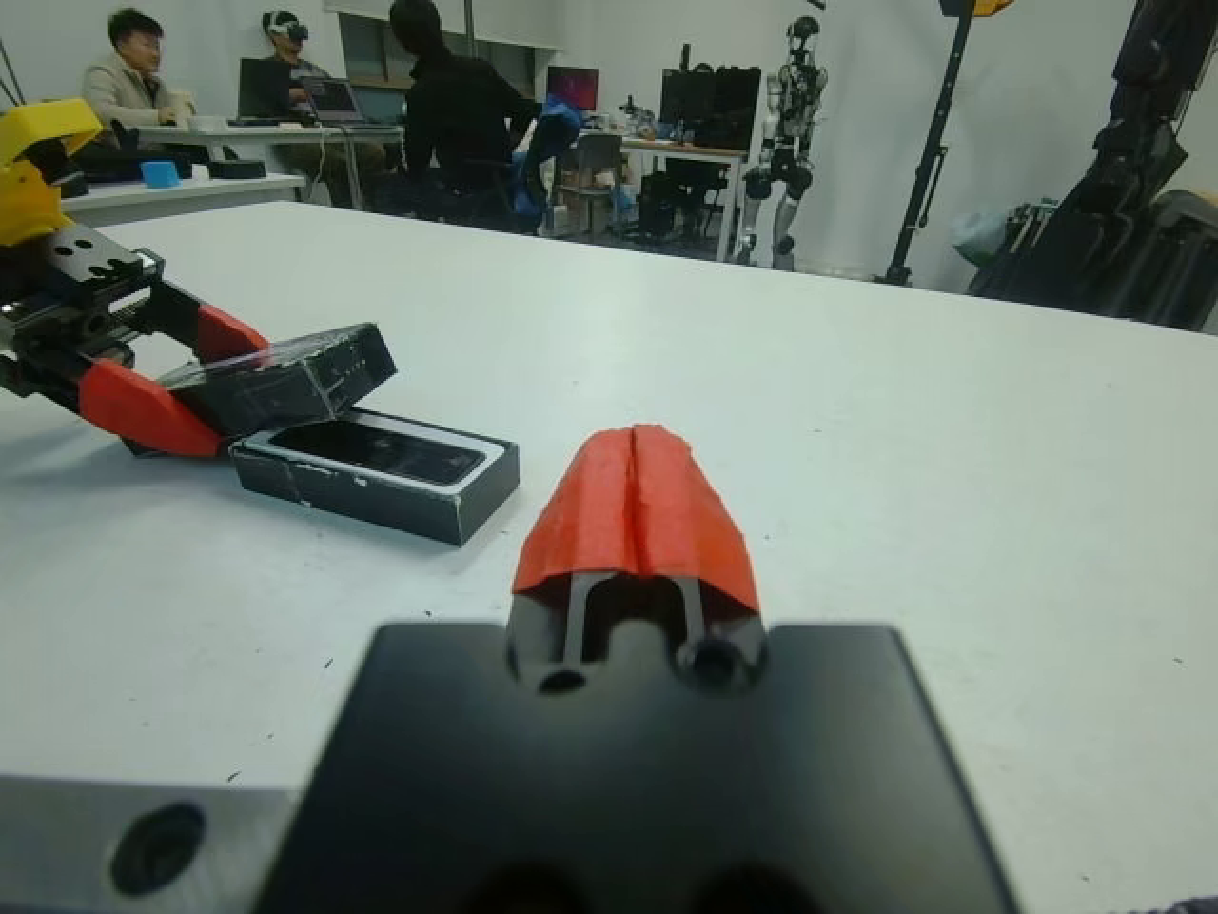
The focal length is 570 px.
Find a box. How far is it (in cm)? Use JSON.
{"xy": [415, 476], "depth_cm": 21.2}
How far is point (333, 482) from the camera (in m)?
0.218
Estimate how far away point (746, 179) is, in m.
2.327
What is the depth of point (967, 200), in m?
2.487
